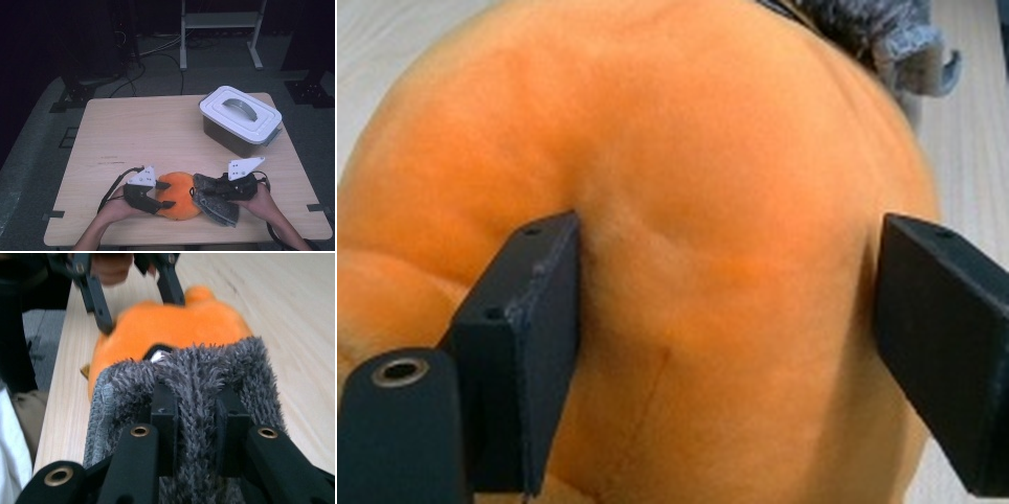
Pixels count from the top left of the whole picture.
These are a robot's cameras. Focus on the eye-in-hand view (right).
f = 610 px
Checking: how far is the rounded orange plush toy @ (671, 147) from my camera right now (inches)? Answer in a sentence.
The camera sees the rounded orange plush toy @ (671, 147) at a depth of 3.5 inches.

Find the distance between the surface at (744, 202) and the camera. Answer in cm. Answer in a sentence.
From where the picture was taken, the surface at (744, 202) is about 8.5 centimeters away.

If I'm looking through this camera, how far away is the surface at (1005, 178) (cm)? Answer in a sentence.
Seen from the camera, the surface at (1005, 178) lies at a depth of 22.4 centimeters.

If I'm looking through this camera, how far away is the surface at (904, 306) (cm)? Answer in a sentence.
The surface at (904, 306) has a depth from the camera of 8.5 centimeters.

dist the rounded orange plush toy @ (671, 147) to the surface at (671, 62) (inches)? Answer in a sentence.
A string stretched from the rounded orange plush toy @ (671, 147) to the surface at (671, 62) would measure 0.6 inches.

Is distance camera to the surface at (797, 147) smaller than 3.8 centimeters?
nope

